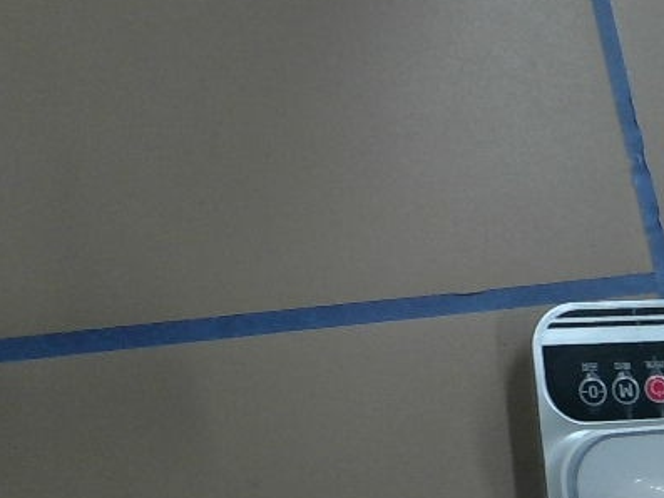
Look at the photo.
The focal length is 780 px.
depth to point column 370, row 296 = 0.346m
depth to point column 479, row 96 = 0.377m
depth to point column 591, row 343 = 0.323m
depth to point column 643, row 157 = 0.372m
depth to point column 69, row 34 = 0.374m
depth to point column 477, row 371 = 0.338m
